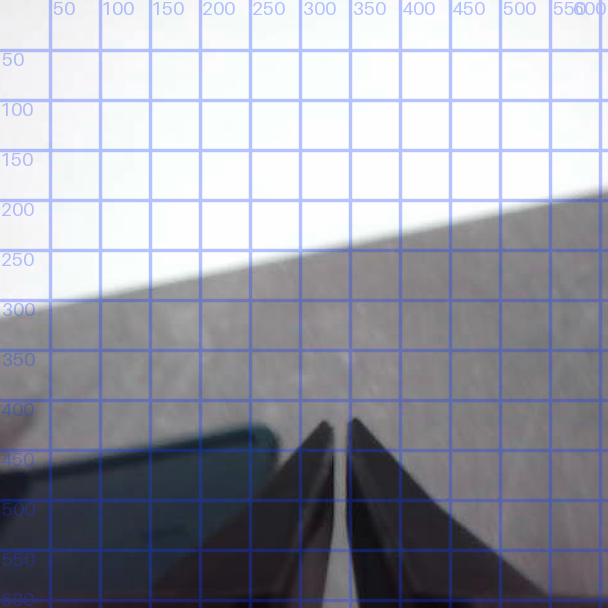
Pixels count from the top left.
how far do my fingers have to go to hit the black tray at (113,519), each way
0.150 metres to the left / 0.202 metres down / 0.201 metres forward
